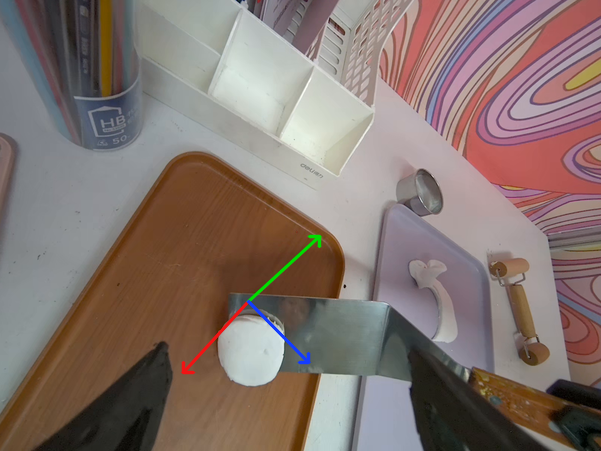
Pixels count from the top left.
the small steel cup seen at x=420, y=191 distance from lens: 16 inches
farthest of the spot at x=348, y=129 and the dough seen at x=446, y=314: The dough seen at x=446, y=314
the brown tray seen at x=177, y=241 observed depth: 9 inches
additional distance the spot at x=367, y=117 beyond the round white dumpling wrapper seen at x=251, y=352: 4 inches
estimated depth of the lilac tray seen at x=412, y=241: 16 inches
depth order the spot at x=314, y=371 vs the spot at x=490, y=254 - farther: The spot at x=490, y=254
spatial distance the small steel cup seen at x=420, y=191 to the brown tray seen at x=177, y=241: 14 inches
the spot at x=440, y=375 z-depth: 3 inches
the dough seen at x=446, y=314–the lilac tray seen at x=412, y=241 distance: 5 inches
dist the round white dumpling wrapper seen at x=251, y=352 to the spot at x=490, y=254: 22 inches
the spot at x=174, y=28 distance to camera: 8 inches
